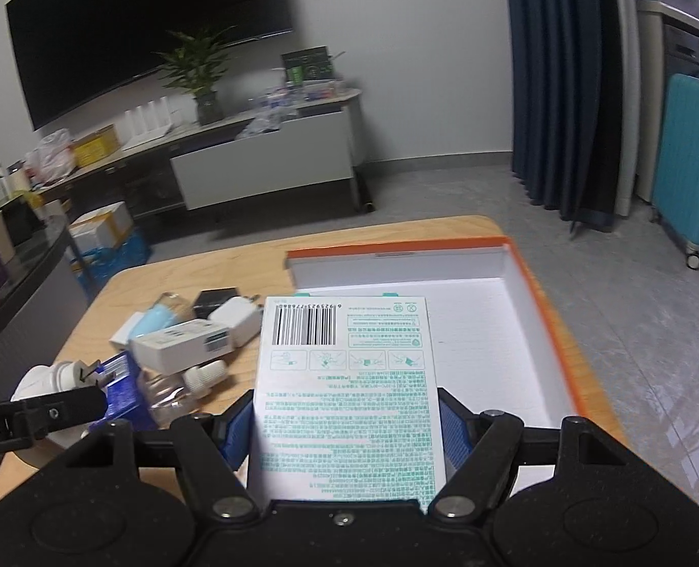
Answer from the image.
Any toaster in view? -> No
which of point (82,400) and point (569,441) does the camera see from farther away -> point (82,400)
open tray visible? -> Yes
